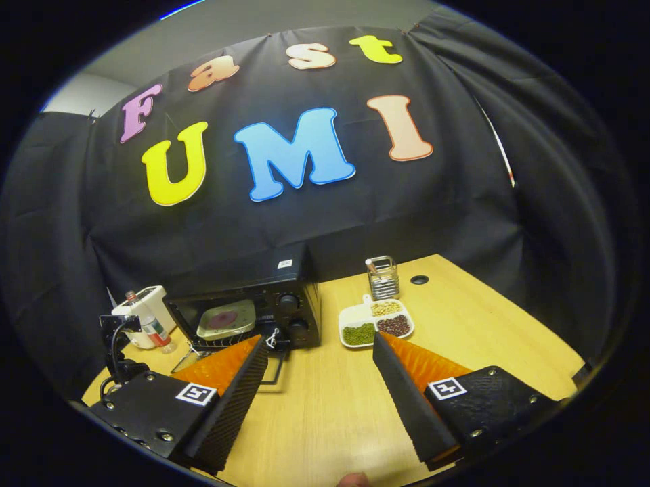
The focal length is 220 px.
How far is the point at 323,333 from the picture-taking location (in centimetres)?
46.6

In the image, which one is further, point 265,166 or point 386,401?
point 265,166

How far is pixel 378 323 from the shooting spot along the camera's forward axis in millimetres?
437

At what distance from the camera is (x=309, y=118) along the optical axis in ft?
1.975

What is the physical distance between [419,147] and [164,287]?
1.148m

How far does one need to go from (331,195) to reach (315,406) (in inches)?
24.86

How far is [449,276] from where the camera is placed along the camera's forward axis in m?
0.570

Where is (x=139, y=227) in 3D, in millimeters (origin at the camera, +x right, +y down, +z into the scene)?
(-757, -81, 642)

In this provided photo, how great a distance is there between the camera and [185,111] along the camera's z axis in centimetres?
56.8

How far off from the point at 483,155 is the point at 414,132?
316mm

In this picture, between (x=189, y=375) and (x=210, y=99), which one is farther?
(x=210, y=99)

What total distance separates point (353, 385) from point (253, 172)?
2.289 feet

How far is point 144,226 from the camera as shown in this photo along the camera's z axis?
2.117ft

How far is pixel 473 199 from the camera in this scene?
0.666 metres

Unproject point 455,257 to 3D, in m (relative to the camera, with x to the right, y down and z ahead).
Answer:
(0.501, 0.057, 0.723)

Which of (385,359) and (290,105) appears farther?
(290,105)

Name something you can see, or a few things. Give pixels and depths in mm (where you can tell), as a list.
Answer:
- small glass holder [382, 276]
- oven [250, 308]
- divided dish [374, 316]: 460 mm

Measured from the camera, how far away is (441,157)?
0.642 m
